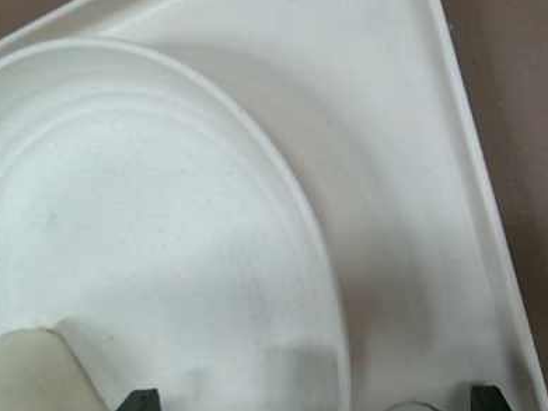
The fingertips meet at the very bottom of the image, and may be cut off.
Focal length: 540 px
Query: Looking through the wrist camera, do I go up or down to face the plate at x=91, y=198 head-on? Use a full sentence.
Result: In the wrist camera image, pointing straight at the plate at x=91, y=198 requires the gripper to move up.
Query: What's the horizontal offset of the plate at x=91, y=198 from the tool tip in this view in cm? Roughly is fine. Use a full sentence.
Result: Centering the tool tip on the plate at x=91, y=198 calls for a sideways translation of 9 centimetres to the left.
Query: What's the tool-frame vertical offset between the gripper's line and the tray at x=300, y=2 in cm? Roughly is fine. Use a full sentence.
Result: From the hand camera's perspective, the tray at x=300, y=2 is offset from the gripper centerline by 12 centimetres up.
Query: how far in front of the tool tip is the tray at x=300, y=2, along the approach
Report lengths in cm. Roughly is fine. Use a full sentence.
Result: Ignoring sideways offset, the tray at x=300, y=2 is ahead of the fingertips along the approach axis by 2 centimetres.
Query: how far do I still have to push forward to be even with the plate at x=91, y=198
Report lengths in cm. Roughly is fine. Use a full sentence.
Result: Along the gripper's pointing direction, the plate at x=91, y=198 lies ahead of the fingertips by 5 centimetres.
